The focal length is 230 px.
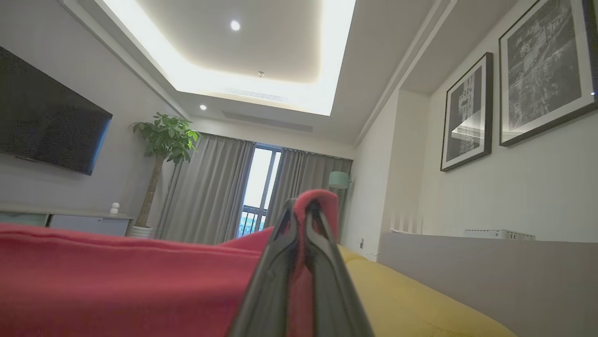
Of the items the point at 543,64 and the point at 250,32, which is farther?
the point at 250,32

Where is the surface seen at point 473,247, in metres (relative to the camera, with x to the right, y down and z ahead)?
(0.619, 0.214, 0.801)

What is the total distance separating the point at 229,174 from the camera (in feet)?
12.777

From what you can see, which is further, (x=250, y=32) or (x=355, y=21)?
(x=250, y=32)

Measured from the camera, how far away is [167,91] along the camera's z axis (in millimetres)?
3369

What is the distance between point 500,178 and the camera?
1.059m

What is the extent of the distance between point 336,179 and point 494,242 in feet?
8.368

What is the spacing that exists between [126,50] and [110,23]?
39.2 cm

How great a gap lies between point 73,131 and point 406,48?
3.086m

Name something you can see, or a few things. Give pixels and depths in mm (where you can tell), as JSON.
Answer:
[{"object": "wall television", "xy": [46, 126], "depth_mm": 1864}, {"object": "potted plant", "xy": [163, 140], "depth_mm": 3084}, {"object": "yellow cushion", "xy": [420, 304], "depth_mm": 633}, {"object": "garment", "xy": [116, 281]}]

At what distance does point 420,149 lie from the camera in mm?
1899

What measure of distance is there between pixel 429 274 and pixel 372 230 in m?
0.965

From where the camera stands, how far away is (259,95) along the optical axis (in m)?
3.207

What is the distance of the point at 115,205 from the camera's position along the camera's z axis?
105.32 inches

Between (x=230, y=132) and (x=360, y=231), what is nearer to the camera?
(x=360, y=231)

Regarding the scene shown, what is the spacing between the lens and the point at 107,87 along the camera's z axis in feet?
8.128

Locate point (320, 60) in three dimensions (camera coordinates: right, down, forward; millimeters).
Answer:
(224, -1329, 2405)

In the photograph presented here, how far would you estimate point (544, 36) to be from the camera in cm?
88.6
